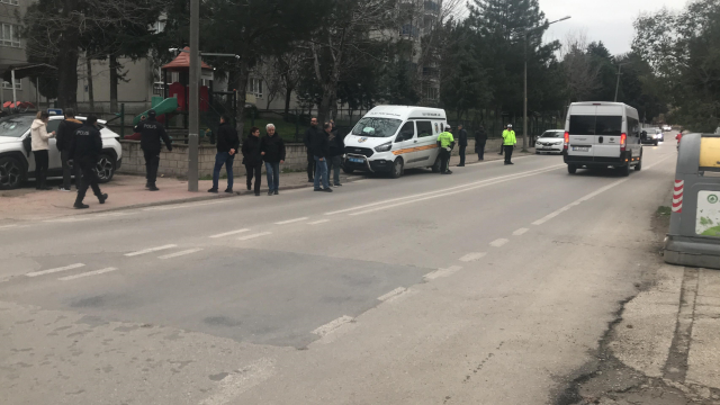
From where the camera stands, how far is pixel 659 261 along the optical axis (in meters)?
9.24

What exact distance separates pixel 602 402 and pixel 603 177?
67.7 feet

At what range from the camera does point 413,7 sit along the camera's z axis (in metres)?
32.3

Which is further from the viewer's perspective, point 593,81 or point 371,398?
point 593,81

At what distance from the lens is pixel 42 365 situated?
4680 millimetres

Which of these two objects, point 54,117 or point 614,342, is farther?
point 54,117

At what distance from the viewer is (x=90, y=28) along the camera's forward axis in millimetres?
23953

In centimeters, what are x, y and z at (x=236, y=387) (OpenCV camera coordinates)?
(-81, 122, 441)

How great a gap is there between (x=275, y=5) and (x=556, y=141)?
2607cm

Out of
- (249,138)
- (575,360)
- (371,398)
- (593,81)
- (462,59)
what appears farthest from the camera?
(593,81)

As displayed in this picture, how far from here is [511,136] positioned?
30.9m

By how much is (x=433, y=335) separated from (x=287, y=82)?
37.8 m

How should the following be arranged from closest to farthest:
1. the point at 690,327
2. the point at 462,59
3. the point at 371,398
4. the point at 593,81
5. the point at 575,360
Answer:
the point at 371,398, the point at 575,360, the point at 690,327, the point at 462,59, the point at 593,81

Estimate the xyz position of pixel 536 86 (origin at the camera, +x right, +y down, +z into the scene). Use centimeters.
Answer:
(1362, -901, 5172)

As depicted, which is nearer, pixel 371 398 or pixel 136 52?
pixel 371 398

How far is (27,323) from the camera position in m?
5.58

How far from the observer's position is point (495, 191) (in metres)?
17.8

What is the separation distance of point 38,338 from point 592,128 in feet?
68.3

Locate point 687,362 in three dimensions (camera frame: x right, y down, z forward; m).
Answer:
(2.54, 1.24, 5.18)

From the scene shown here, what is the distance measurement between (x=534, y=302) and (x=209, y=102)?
1844 cm

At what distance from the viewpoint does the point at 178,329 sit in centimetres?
556

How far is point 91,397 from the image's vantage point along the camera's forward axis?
419 centimetres

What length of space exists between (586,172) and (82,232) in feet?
65.4
